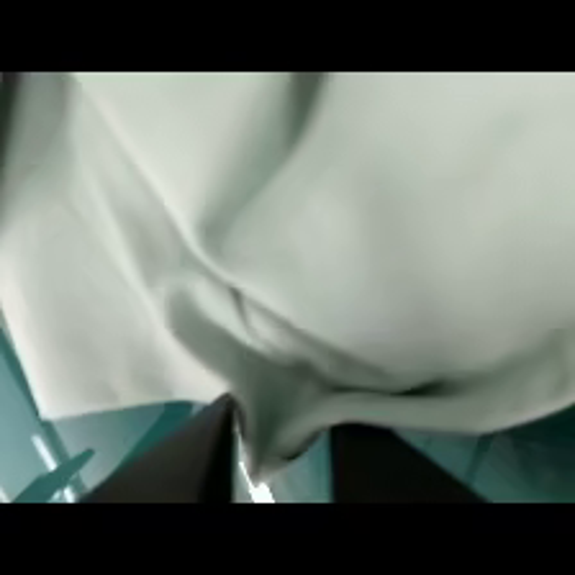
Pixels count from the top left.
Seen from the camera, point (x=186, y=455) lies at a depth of 12.3 cm.
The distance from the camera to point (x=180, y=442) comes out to 13.0 cm.
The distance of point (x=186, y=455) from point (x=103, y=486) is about 1.9 cm.
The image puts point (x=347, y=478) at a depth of 12.8 cm.
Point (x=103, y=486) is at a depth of 11.1 cm.
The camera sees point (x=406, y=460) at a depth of 11.8 cm.
